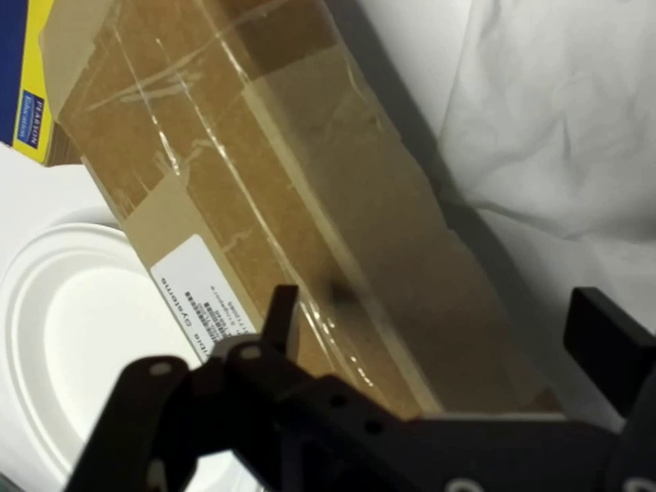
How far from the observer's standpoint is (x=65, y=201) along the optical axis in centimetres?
31.3

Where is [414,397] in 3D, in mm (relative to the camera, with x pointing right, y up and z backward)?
(28, -49, -161)

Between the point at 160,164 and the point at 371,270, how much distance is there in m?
0.098

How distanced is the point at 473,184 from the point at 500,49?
0.052m

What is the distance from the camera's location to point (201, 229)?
0.652 feet

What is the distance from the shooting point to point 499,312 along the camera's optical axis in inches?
6.83

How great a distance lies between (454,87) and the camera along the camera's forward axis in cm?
20.1

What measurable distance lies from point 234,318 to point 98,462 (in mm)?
125

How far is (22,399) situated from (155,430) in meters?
0.338

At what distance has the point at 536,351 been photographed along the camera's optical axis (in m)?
0.219

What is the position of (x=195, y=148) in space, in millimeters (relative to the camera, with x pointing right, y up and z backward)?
(-48, 35, -182)

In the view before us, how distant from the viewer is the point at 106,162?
0.730ft

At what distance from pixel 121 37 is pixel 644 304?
0.222 m

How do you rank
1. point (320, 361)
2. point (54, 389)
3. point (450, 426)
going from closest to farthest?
point (450, 426) → point (320, 361) → point (54, 389)

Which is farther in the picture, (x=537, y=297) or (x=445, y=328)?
(x=537, y=297)

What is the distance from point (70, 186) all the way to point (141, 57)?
0.523ft

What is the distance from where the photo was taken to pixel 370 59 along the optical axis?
0.216m

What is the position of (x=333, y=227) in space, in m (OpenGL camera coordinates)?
(0.002, 0.006, -0.156)

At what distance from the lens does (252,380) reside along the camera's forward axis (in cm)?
10.6

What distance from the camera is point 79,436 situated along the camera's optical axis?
14.55 inches

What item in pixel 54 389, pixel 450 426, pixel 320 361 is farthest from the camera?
pixel 54 389

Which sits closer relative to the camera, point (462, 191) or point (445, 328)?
point (445, 328)

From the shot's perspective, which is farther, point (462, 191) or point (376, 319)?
point (462, 191)
